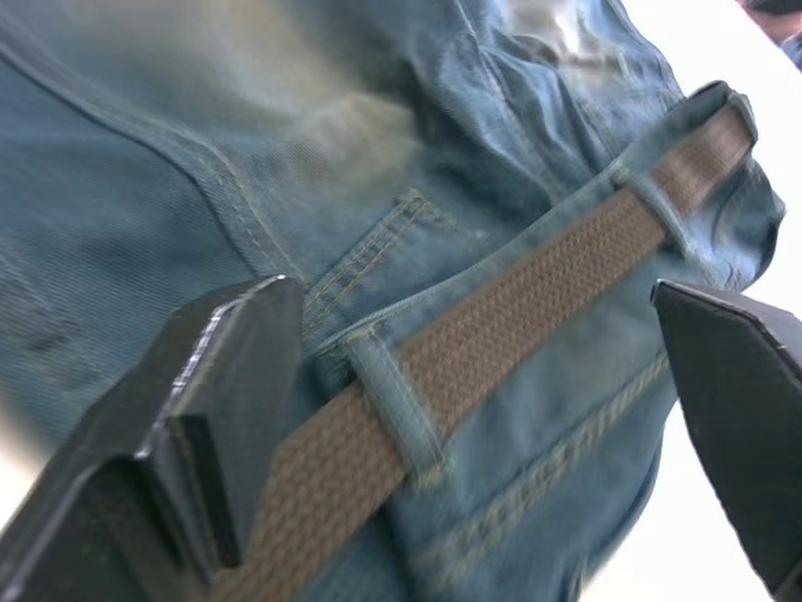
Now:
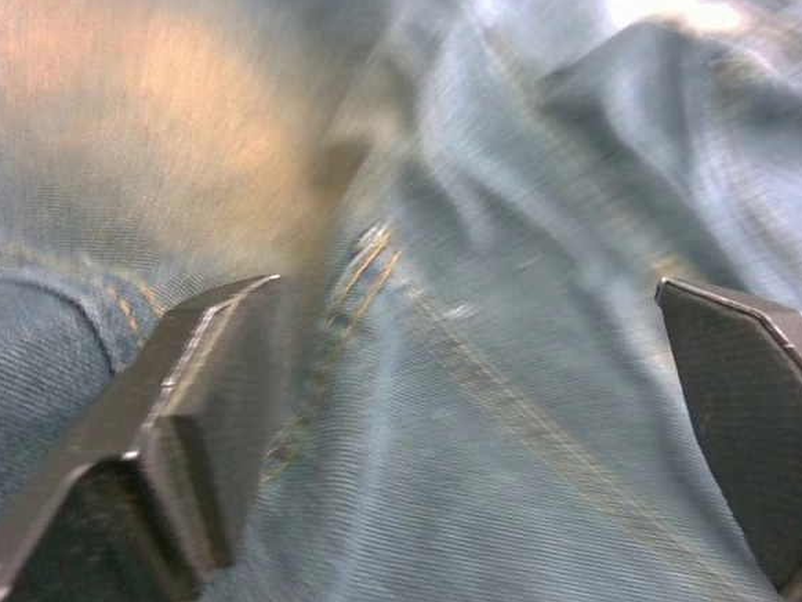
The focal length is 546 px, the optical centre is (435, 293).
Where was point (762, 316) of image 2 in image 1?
on the gripper
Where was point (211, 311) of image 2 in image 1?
on the gripper
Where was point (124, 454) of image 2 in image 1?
on the gripper
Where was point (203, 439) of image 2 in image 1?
on the gripper
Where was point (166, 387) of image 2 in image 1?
on the gripper
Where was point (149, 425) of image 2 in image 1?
on the gripper
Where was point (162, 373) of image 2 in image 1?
on the gripper
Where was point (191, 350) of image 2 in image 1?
on the gripper
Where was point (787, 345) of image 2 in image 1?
on the gripper
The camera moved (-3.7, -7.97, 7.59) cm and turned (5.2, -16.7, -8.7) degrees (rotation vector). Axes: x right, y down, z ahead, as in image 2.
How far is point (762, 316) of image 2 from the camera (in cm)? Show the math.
Match in image 1: it moves with the camera, so can't triangulate
Depth: about 7.1 cm
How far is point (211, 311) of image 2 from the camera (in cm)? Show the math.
Match in image 1: it moves with the camera, so can't triangulate
Depth: about 7.1 cm
